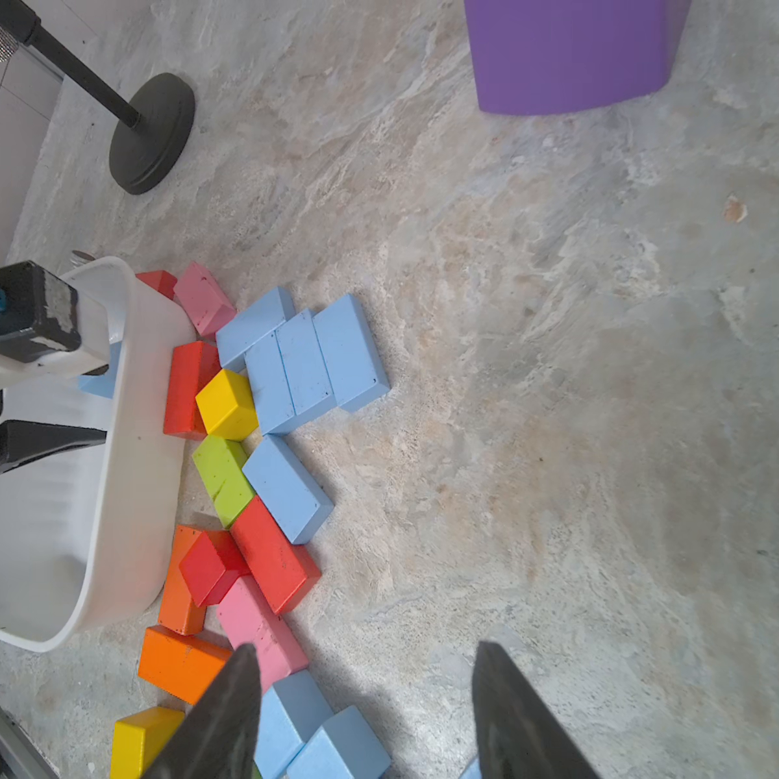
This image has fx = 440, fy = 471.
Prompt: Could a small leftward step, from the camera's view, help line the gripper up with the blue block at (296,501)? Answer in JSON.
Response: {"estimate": "yes"}

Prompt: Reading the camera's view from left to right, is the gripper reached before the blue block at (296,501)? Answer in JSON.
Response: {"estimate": "no"}

